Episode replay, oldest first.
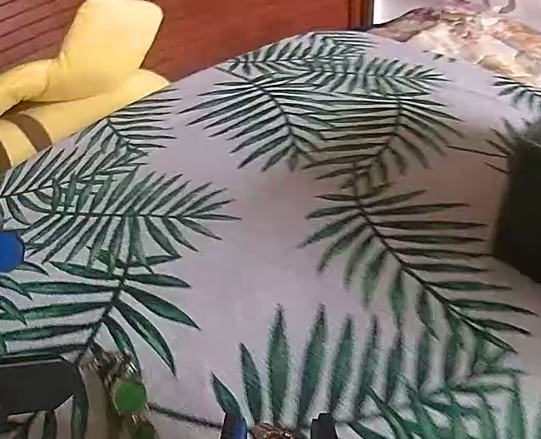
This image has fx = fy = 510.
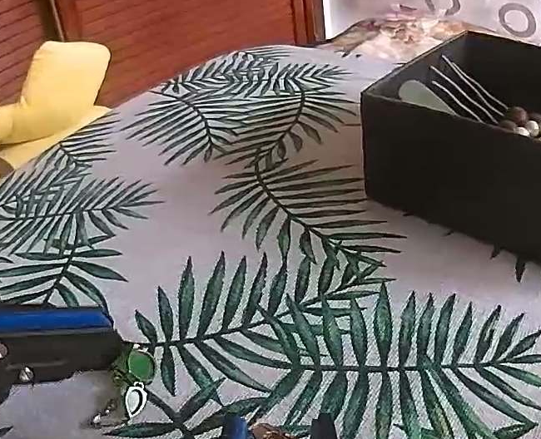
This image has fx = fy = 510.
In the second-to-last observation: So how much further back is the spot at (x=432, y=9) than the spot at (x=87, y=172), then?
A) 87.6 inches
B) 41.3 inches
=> B) 41.3 inches
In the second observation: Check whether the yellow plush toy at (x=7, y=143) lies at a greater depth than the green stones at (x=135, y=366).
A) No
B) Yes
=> B) Yes
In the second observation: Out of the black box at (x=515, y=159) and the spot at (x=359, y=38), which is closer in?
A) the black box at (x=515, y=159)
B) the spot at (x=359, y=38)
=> A) the black box at (x=515, y=159)
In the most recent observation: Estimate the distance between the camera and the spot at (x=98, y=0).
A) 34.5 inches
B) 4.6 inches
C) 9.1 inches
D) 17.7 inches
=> A) 34.5 inches
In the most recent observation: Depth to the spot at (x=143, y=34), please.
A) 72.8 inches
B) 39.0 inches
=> B) 39.0 inches
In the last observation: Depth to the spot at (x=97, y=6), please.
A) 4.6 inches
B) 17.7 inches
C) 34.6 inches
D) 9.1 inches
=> C) 34.6 inches
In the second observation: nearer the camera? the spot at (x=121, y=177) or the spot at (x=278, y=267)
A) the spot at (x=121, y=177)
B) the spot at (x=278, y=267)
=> B) the spot at (x=278, y=267)
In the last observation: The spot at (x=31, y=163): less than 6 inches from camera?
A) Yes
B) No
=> B) No
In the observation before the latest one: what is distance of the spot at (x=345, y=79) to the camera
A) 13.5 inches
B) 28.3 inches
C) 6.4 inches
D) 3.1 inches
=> A) 13.5 inches
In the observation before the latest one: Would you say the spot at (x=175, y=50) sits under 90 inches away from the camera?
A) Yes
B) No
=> A) Yes
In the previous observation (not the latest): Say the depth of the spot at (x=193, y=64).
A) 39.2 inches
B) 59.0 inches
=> A) 39.2 inches
